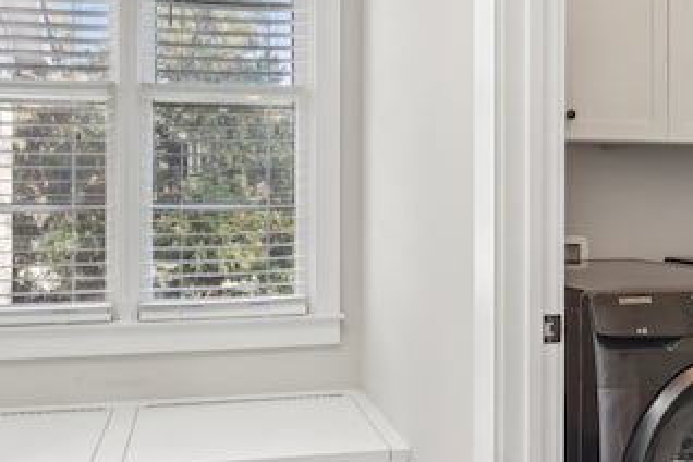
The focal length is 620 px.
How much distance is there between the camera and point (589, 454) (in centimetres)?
140

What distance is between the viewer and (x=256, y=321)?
91.2 inches

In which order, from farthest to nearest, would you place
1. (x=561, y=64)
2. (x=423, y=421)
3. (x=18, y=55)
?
(x=18, y=55)
(x=423, y=421)
(x=561, y=64)

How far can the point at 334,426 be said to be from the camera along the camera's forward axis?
2053 mm

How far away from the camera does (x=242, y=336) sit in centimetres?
231

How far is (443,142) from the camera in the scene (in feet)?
5.23

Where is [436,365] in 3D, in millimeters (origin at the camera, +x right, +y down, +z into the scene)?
(233, 349, 1674)

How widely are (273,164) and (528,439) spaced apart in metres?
1.39

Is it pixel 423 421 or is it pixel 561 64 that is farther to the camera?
pixel 423 421

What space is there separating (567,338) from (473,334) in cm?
21

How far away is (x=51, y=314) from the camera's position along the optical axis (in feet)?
7.13

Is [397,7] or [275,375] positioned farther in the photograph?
[275,375]

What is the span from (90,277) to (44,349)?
0.29 m

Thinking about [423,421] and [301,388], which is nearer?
[423,421]

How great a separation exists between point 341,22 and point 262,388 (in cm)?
142

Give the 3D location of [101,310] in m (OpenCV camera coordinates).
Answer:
(-0.90, 0.28, 2.22)

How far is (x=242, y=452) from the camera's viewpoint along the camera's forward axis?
6.00 ft

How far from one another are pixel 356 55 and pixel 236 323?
112 centimetres

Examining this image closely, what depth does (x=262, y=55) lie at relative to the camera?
2.31 m

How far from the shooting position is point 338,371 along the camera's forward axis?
2.43 metres

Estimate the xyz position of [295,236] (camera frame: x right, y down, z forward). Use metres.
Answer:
(-0.20, 0.02, 2.39)

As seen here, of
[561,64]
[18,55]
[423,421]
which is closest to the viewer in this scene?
[561,64]

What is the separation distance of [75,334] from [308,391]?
0.88m
